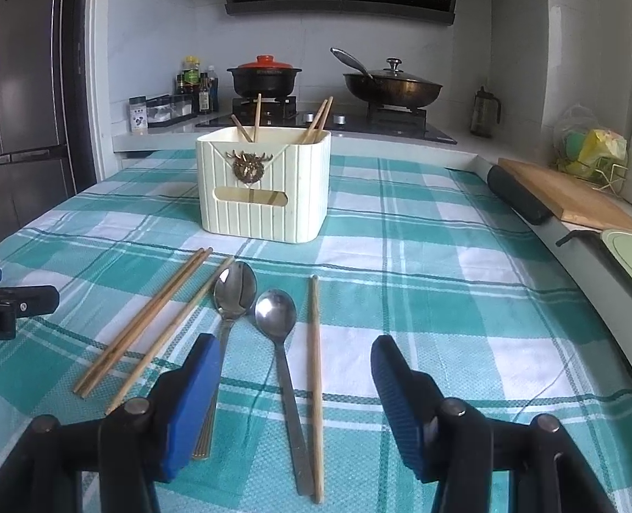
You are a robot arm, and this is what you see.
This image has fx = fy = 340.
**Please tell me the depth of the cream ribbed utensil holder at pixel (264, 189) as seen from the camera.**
39.3 cm

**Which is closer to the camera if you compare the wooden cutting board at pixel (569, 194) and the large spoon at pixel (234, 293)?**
The large spoon

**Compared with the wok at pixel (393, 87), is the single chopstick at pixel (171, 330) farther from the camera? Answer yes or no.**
No

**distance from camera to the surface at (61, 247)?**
38.2 cm

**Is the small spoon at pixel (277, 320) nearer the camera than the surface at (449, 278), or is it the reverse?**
The small spoon at pixel (277, 320)

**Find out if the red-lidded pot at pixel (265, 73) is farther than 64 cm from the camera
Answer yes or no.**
Yes

